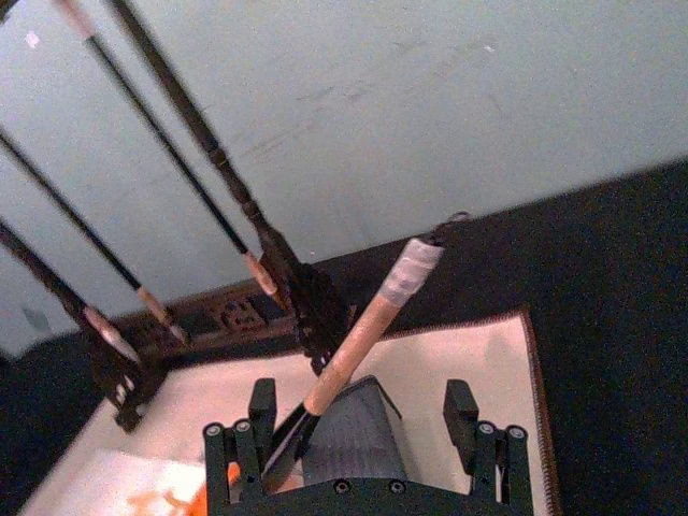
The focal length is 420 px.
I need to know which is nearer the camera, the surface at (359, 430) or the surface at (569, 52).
surface at (359, 430)
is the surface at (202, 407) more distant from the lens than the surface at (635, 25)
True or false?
true
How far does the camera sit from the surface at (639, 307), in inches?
10.8
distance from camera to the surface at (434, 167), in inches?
16.8
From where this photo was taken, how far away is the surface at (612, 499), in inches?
8.1
